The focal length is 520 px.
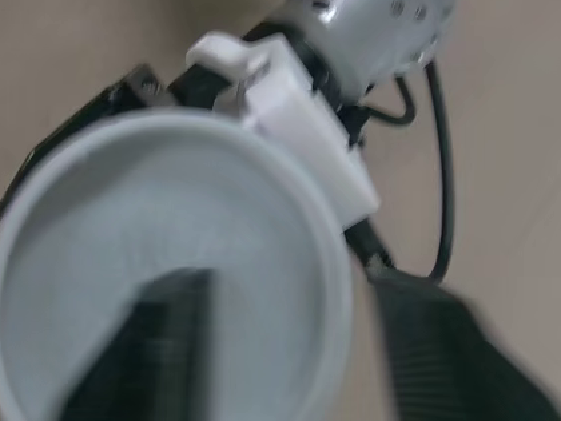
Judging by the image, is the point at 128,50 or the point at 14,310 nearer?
the point at 14,310

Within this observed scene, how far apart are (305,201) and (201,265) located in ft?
0.077

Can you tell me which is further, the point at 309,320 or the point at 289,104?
the point at 289,104

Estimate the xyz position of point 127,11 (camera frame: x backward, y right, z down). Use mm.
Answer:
(-234, -69, -89)

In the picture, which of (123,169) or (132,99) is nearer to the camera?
(123,169)

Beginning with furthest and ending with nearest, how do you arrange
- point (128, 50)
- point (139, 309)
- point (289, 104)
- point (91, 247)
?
point (128, 50), point (289, 104), point (91, 247), point (139, 309)

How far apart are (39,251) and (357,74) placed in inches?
5.36

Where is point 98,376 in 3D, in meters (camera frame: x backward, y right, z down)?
(-0.062, -0.022, 0.020)

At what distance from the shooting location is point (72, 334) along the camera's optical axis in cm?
9.1

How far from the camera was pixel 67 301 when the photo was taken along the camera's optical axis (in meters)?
0.093

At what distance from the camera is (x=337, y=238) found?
0.333ft

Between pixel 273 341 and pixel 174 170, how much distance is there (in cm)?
3.8

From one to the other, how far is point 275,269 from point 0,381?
2.08 inches

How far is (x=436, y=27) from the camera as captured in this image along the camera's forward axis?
21.2 cm

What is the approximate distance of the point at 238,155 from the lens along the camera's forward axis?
0.099m

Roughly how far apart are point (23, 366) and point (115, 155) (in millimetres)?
41

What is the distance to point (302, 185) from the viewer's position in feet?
0.335

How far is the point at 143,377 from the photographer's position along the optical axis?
0.062 m

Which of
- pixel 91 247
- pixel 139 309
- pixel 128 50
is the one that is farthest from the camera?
pixel 128 50

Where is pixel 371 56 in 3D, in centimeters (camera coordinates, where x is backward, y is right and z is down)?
(-19.7, 3.3, -5.6)

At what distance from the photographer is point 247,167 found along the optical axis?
0.328 feet

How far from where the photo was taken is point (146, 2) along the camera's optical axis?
239mm
